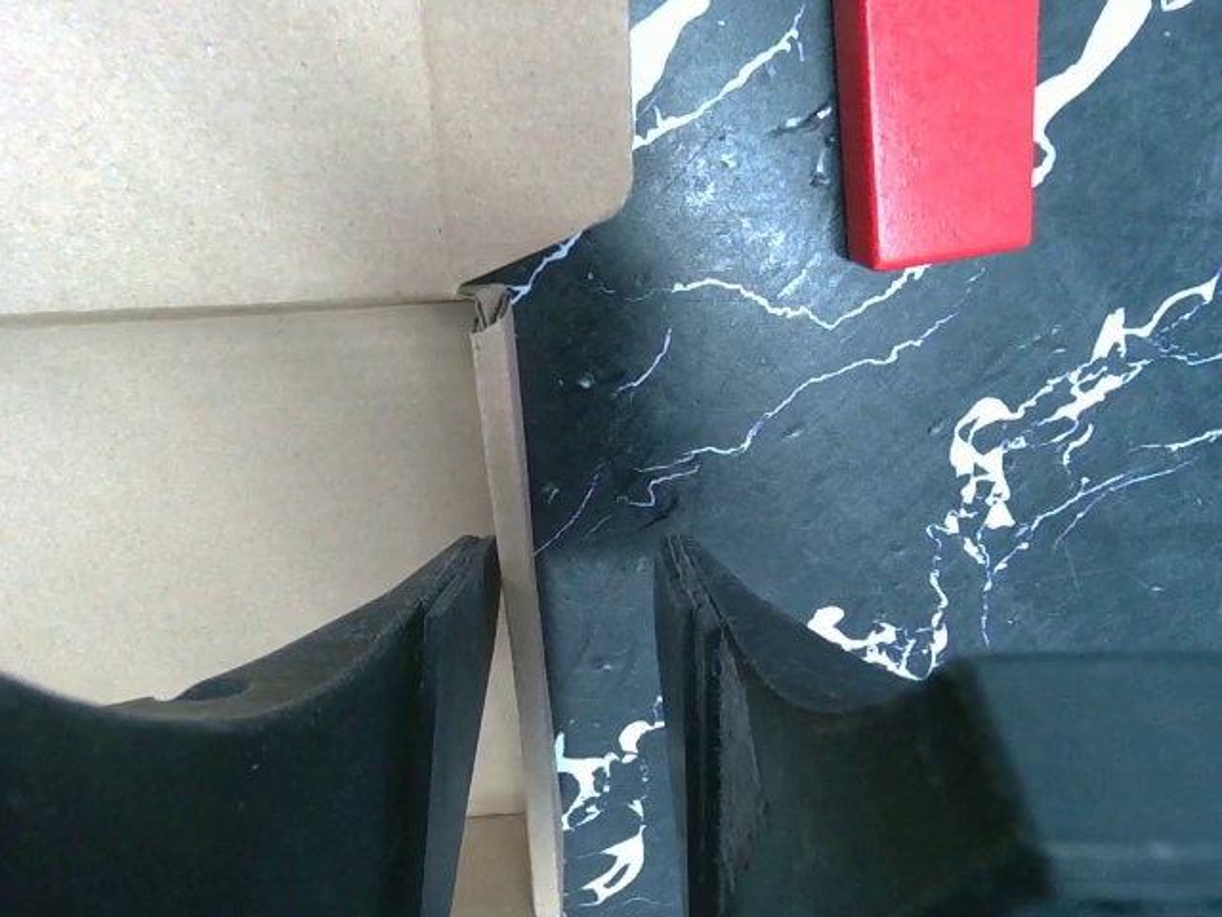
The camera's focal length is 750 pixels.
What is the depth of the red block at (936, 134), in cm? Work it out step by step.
Actual span ~ 3.0 cm
Opposite edges: (841, 134), (1032, 134)
Span in the image = 1032 - 841 = 191 px
Distance from the camera = focal length * actual span / span in the image = 750 * 3.0 / 191 = 11.8 cm
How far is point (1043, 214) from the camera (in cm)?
14.0
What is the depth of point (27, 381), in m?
0.141
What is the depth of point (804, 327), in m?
0.147
